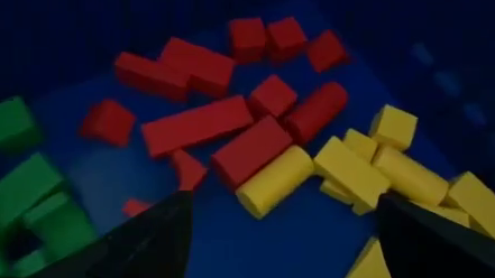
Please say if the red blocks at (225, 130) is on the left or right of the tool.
left
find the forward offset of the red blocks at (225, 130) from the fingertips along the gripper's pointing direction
190 millimeters
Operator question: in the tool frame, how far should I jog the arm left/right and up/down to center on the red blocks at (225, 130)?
left 32 millimeters; down 41 millimeters
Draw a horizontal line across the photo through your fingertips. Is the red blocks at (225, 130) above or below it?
above
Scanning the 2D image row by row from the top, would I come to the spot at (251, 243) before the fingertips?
no
